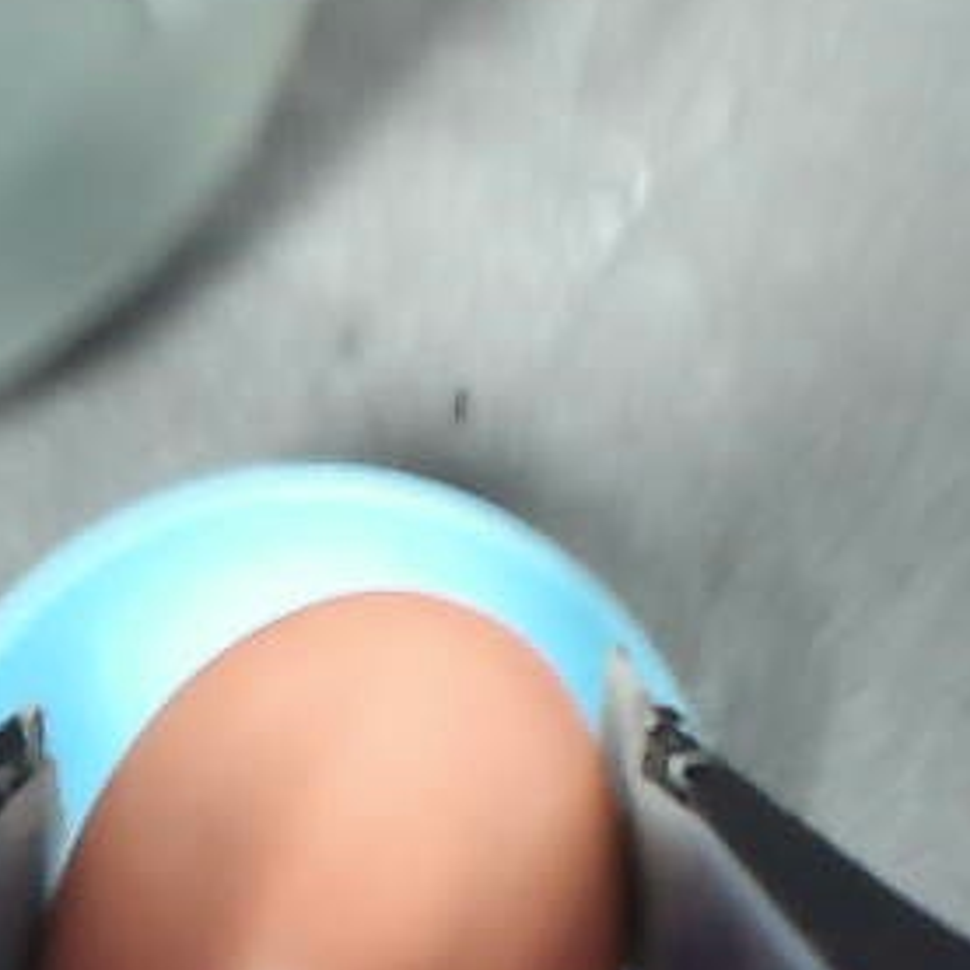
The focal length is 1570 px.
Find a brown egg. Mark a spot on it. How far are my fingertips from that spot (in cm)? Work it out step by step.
Where the fingertips would meet: pixel (335, 751), depth ≈ 13.4 cm
Brown egg: pixel (334, 933), depth ≈ 10.0 cm
Forward = object depth - fingertip depth = 10.0 - 13.4 = -3.4 cm
Right of the fingertips ≈ 0.0 cm
Down from the fingertips ≈ 0.5 cm
Straight-line distance = sqrt(forward^2 + right^2 + down^2) = sqrt((-3.4)^2 + 0.0^2 + 0.5^2) = 3.4 cm
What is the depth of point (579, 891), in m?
0.111
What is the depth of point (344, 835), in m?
0.104
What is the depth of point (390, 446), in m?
0.296
